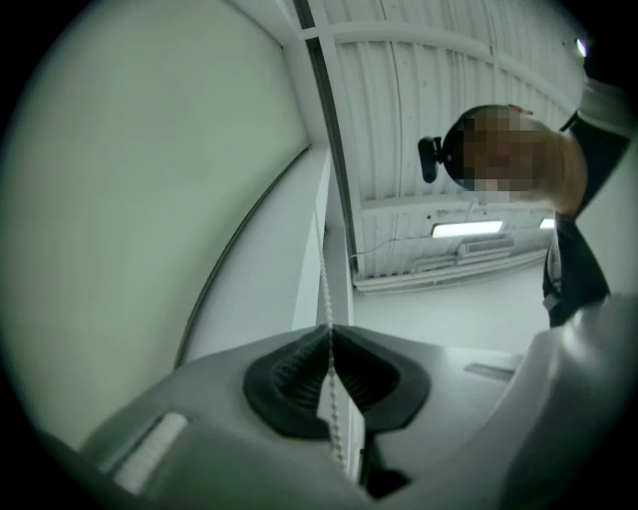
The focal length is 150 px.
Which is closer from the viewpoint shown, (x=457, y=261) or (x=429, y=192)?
(x=429, y=192)

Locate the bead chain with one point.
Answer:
(326,290)

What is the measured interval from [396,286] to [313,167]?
2089mm

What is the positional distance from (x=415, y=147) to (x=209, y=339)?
1.701 m

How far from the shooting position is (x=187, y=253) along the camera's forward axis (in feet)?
0.583

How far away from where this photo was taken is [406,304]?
2.099m

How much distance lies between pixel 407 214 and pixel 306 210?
1.657m

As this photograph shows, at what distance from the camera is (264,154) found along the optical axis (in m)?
0.395

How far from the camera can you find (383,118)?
0.920 metres

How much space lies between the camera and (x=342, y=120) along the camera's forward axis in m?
0.840

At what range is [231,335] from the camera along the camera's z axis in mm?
161

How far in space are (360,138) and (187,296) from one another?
57.48 inches

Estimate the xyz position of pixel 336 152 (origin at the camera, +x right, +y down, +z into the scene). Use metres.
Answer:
(0.108, -0.805, 1.076)

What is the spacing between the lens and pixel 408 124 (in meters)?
0.920

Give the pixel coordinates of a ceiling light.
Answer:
[469,230]

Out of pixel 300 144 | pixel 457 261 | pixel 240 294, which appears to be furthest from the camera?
pixel 457 261

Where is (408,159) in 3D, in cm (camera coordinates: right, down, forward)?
(78.8, -86.0, 115.0)

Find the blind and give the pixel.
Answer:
(150,198)

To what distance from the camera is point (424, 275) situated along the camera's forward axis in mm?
1906

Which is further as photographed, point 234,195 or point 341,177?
point 341,177
